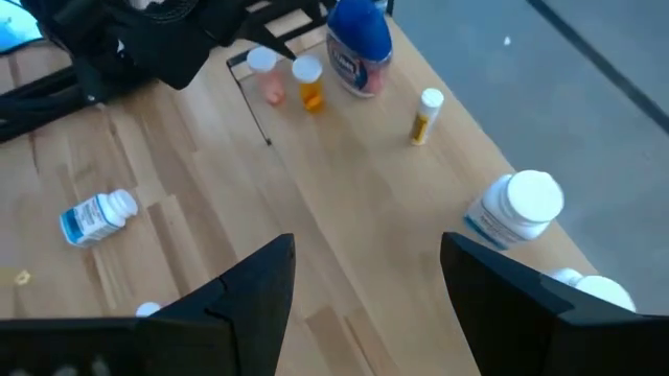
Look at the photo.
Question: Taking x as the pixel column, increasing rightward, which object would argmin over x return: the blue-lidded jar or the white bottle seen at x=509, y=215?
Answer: the blue-lidded jar

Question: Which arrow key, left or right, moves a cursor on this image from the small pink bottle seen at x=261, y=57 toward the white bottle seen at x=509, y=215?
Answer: right

